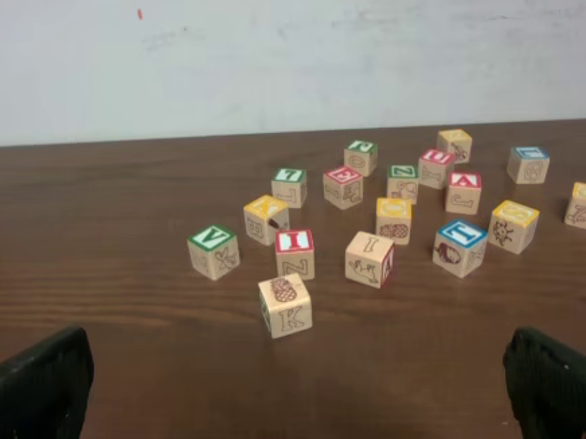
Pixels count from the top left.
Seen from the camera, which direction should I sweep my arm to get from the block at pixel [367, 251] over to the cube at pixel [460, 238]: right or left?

right

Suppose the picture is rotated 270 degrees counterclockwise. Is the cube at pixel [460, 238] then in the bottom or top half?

bottom

